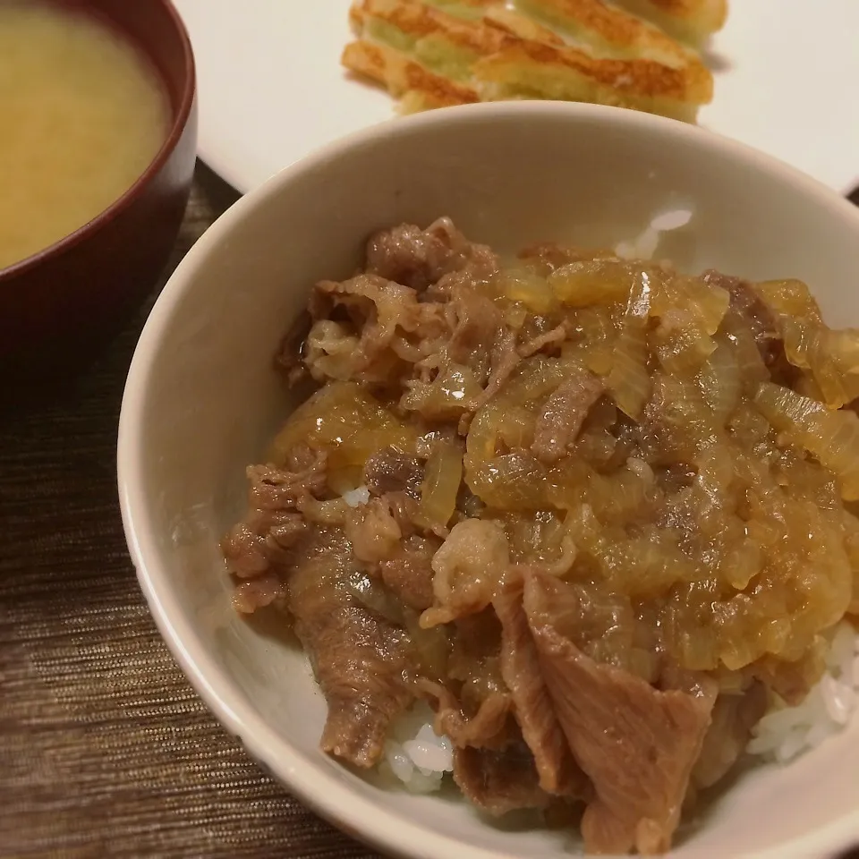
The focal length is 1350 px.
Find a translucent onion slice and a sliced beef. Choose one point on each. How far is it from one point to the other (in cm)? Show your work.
Translucent onion slice: pixel (344, 427), depth ≈ 27.4 cm
Sliced beef: pixel (620, 737), depth ≈ 22.4 cm
Difference in the image plane ≈ 7.1 cm
Depth difference = 27.4 − 22.4 = 5.0 cm
Total distance = √(difference in the image plane² + depth difference²) = √(7.1² + 5.0²) = 8.7 cm
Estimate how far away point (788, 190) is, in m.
0.282
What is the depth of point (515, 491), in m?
0.249
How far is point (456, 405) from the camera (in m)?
0.262
